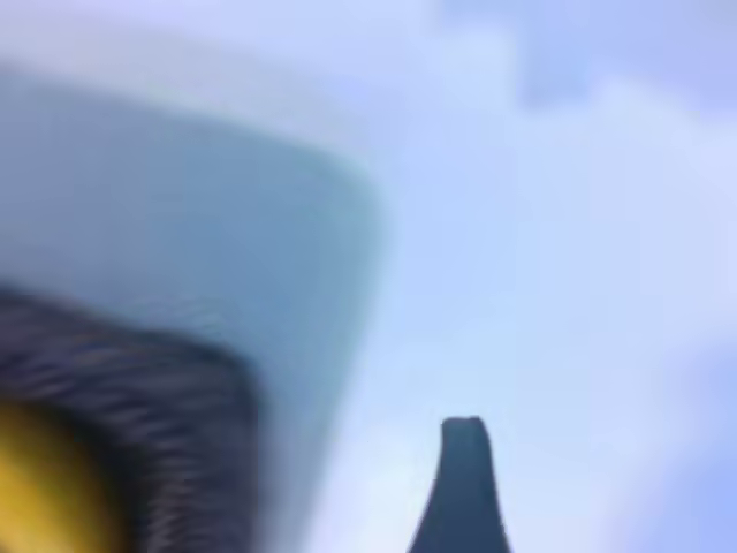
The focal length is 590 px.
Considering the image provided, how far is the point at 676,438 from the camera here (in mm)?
265

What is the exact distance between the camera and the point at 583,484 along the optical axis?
0.888 feet

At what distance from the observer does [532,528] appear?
0.27 meters

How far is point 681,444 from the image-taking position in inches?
10.44

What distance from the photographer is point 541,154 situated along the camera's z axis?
0.845 feet

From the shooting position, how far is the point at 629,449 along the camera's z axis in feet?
0.88

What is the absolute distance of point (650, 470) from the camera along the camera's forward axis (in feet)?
0.88
